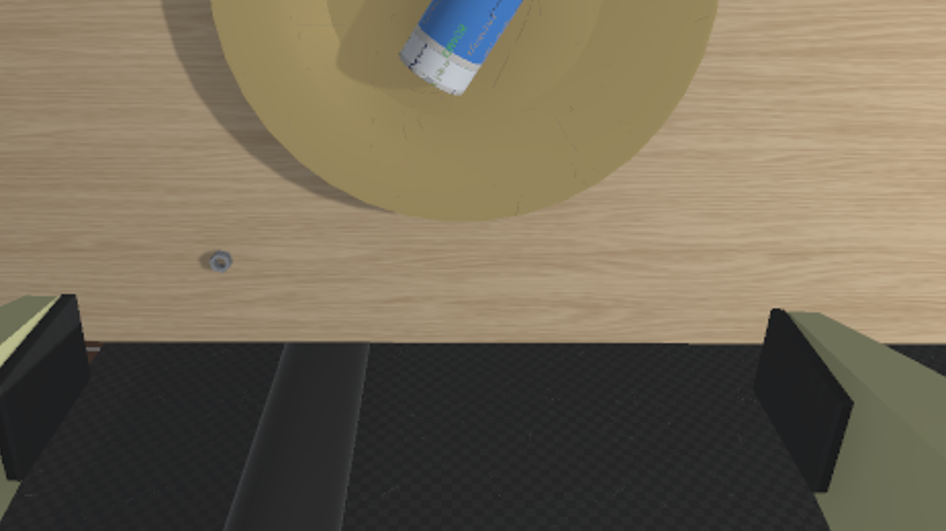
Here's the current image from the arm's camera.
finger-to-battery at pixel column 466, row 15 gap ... 21.3 centimeters
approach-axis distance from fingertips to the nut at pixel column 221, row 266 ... 24.5 centimeters
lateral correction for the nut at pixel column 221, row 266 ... 11.1 centimeters left
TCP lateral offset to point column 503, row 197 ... 3.2 centimeters right
